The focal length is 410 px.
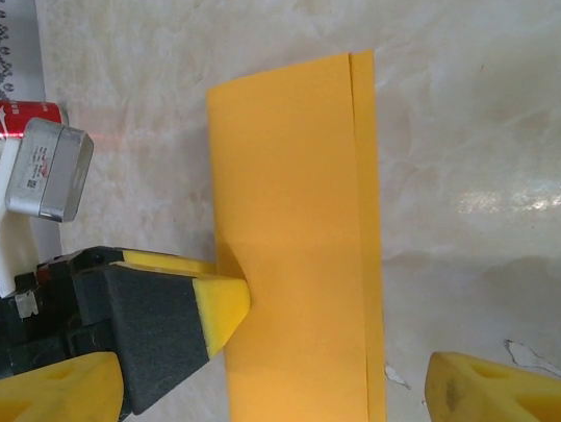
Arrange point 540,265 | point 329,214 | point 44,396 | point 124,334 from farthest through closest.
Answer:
point 329,214 > point 124,334 > point 540,265 > point 44,396

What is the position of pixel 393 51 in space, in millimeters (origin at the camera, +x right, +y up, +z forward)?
(41, 57, 149)

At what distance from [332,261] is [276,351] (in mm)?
65

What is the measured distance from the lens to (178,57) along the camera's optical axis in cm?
27.6

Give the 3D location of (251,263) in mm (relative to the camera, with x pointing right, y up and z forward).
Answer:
(-15, -28, 217)

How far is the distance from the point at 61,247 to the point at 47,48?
0.30 metres

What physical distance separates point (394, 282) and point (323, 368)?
0.195ft

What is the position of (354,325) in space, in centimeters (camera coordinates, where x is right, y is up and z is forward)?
(3.1, -4.8, 17.2)

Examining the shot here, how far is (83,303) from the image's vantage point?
0.513 ft

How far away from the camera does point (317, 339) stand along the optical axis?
0.19 metres

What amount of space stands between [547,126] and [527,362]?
0.226 feet

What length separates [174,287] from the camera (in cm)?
16.5

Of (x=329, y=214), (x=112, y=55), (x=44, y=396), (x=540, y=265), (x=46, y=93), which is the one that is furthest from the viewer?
(x=46, y=93)

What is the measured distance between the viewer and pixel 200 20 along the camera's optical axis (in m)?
0.25

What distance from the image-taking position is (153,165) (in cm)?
32.4

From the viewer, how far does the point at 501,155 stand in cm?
12.3

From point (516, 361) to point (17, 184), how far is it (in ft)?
0.65

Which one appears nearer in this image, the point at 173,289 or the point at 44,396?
the point at 44,396

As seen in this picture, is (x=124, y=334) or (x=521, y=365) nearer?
(x=521, y=365)

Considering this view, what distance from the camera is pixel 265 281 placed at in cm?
20.9

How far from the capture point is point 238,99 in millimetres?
215

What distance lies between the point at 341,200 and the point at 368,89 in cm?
4.5

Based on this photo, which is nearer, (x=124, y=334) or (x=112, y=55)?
(x=124, y=334)
